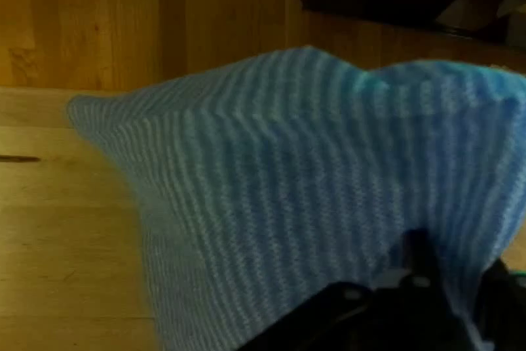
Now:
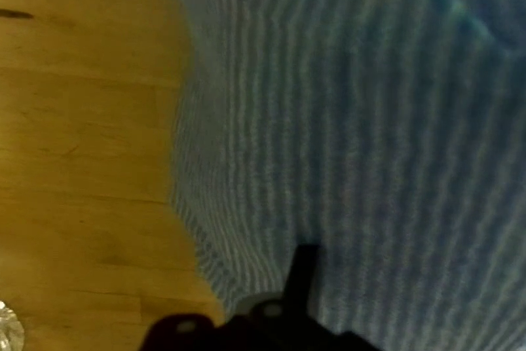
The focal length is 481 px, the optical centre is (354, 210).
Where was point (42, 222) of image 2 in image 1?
[37, 348]
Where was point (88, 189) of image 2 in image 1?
[83, 311]
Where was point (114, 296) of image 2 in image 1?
out of view
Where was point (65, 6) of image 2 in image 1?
[68, 149]
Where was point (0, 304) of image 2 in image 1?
out of view
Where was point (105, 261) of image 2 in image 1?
out of view
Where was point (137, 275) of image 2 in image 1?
out of view
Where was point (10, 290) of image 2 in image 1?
out of view
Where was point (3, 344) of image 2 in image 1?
out of view
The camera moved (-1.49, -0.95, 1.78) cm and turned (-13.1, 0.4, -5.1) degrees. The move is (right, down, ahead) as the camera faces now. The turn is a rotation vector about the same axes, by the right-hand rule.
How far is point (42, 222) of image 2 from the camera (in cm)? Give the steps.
In image 1: (37, 348)
Lens distortion: small
Corrected for the turn = (37, 348) rotated by (13.1, -0.4, 5.1) degrees = (36, 207)
Disparity in y = 207 − 222 = -15 px
Pixels from centre = 207 − 210 = -3 px
Depth = (focal length × move down − pixels from centre × move ahead) / disparity = (481 × (-0.95) − (-3) × 1.78) / (-15) = (-456.95 − (-5.34)) / (-15) = -451.61 / (-15) = 30.1 cm
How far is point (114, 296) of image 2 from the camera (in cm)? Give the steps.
In image 1: out of view, so can't triangulate
Depth by eye ≈ 31.5 cm
